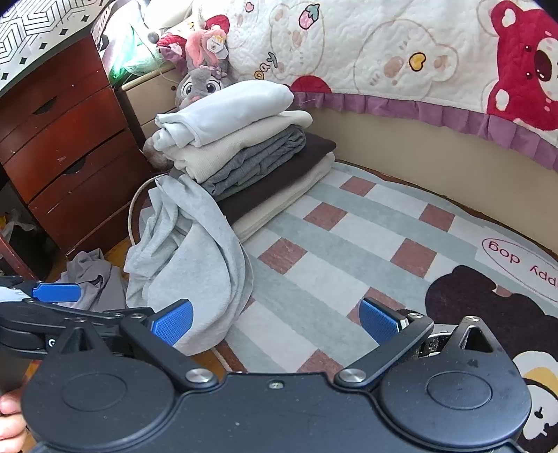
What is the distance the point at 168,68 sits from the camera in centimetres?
67.8

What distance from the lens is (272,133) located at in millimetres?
444

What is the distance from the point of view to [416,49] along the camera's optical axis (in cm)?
32.5

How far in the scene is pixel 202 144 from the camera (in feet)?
1.232

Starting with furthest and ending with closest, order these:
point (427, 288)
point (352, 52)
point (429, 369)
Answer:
point (352, 52) → point (427, 288) → point (429, 369)

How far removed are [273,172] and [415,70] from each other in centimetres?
35.2

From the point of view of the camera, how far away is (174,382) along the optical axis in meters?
0.053

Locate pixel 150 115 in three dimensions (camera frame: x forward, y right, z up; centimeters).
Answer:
(72.8, -42.6, 43.0)

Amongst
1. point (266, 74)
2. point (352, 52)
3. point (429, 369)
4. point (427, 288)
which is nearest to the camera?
point (429, 369)

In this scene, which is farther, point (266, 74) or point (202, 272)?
point (266, 74)

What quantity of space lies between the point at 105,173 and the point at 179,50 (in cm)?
49.4

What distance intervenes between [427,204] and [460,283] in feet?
0.685

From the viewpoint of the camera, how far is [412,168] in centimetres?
51.8

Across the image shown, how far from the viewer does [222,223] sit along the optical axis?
1.288 ft

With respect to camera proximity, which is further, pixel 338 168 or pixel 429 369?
pixel 338 168

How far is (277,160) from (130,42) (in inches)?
26.71

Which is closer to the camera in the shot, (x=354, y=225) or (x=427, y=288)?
(x=427, y=288)

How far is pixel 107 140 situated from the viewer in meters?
0.507

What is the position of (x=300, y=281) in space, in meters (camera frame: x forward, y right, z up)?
(0.428, 0.039, -0.064)

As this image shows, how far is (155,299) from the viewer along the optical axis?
1.229 ft

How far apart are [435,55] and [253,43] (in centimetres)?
50.3

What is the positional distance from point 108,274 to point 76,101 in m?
0.417

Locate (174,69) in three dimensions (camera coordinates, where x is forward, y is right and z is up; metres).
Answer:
(0.695, -0.350, 0.593)
